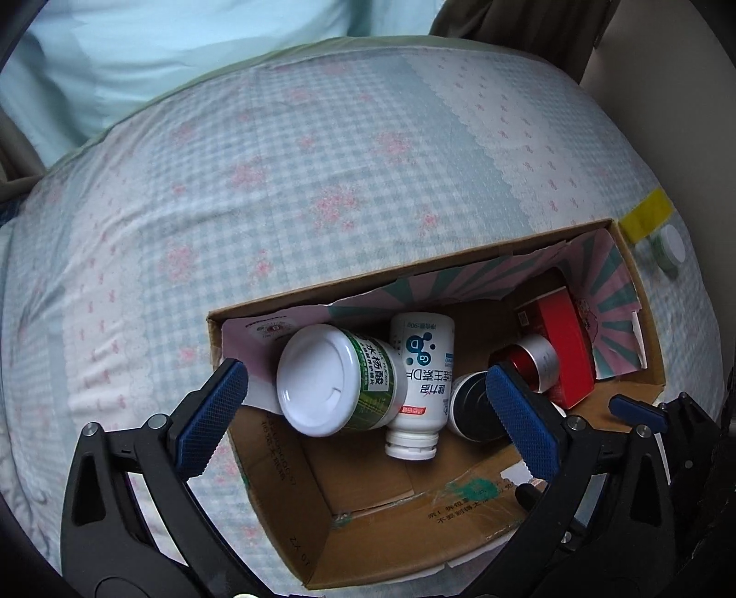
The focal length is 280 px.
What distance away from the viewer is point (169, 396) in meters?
0.21

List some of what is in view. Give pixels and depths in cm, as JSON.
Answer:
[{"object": "green-label bottle", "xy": [336, 380], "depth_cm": 16.2}]

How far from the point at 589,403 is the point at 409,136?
0.36 meters

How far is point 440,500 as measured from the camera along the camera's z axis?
0.17 m

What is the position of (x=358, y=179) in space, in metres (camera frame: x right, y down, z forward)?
(-0.010, -0.112, 0.292)

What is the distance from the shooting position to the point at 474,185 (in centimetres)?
30.0

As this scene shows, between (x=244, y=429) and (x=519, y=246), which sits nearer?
(x=244, y=429)

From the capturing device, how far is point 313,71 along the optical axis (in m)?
0.36

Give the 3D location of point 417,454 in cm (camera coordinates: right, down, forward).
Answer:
(3.8, 12.9, 18.5)

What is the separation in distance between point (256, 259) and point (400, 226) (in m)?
0.14

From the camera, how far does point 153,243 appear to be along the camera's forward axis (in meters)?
0.26

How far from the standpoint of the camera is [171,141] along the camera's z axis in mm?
309

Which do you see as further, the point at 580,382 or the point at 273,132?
the point at 273,132

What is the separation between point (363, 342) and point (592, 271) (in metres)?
0.23

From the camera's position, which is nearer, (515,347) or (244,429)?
(244,429)

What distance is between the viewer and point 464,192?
0.29 meters

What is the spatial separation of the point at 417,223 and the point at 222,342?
211 mm

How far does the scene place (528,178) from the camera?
1.022ft
